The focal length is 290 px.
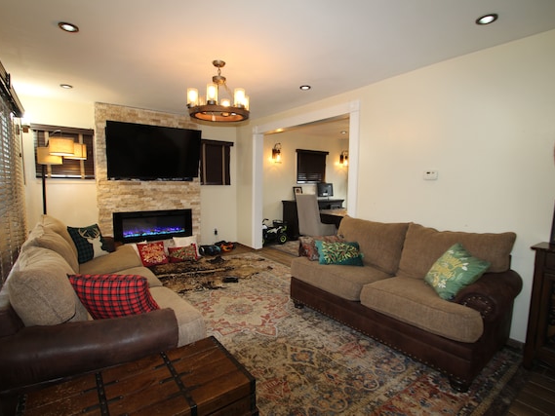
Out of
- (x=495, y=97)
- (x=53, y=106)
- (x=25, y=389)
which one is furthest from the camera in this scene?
(x=53, y=106)

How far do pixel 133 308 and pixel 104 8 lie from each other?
207 centimetres

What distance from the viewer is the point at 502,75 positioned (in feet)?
8.56

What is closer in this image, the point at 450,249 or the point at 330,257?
the point at 450,249

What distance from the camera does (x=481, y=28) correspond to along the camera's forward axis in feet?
7.62

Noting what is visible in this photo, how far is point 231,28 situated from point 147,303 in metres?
2.13

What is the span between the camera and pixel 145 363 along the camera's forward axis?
56.8 inches

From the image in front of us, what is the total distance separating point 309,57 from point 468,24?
1.31 meters

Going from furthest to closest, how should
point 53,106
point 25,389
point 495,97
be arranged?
point 53,106, point 495,97, point 25,389

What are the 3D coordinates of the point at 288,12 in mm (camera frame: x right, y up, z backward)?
(77, 1410, -2104)

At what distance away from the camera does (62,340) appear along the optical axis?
1412 millimetres

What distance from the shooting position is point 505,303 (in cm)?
214

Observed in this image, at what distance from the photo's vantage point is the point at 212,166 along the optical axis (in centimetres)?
596

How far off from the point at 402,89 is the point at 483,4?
1.33 m

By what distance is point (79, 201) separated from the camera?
4.75 metres

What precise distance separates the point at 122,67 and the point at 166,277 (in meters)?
2.72

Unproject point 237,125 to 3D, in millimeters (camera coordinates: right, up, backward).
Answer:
(-805, 1669, -5880)

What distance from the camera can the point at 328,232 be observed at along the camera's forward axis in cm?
538

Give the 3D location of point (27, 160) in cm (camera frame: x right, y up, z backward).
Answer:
(-371, 71, -432)

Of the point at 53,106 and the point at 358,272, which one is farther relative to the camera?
the point at 53,106

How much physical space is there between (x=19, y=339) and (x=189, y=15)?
88.9 inches

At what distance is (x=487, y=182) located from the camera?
273cm

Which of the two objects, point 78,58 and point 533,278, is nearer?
point 533,278
